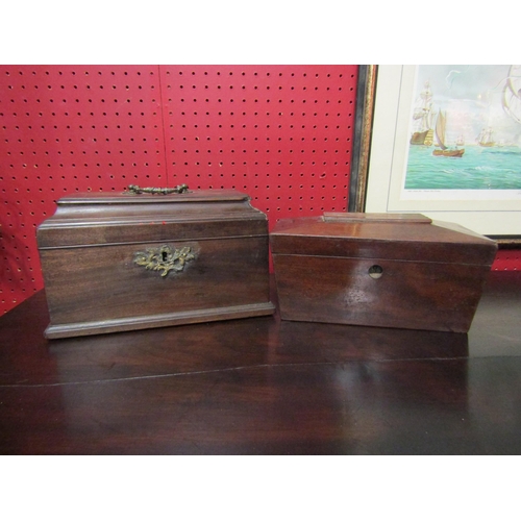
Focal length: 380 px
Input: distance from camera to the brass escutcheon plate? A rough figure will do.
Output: 434 millimeters
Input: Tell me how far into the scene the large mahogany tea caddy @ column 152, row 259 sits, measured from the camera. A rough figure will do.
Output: 429 millimeters
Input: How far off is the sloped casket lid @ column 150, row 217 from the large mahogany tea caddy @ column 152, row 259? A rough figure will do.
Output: 48 millimeters
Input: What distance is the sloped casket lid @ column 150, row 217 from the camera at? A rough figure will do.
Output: 428 millimeters
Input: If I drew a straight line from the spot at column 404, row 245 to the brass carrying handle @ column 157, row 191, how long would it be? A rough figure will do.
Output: 292 millimeters
